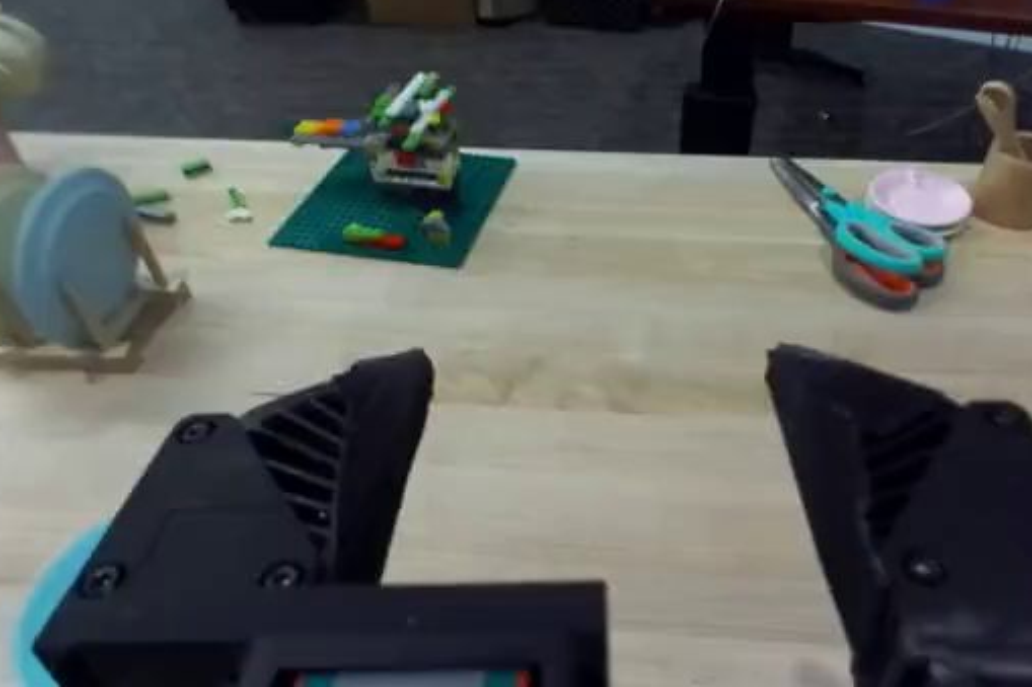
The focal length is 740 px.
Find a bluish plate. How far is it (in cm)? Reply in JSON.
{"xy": [74, 252], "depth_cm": 45.0}
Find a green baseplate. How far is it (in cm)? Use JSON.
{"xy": [345, 201], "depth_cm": 62.9}
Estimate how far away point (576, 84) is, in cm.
275.9
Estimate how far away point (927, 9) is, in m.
1.227
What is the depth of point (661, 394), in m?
0.471
